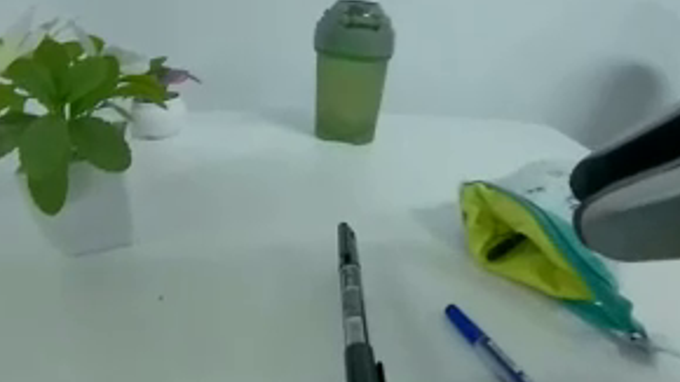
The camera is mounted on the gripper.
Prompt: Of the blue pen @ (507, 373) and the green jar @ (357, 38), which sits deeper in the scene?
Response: green jar

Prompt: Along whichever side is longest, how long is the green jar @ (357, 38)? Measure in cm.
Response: 15.2

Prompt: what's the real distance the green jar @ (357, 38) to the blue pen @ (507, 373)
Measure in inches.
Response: 12.6

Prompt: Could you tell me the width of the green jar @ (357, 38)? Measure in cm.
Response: 7.3

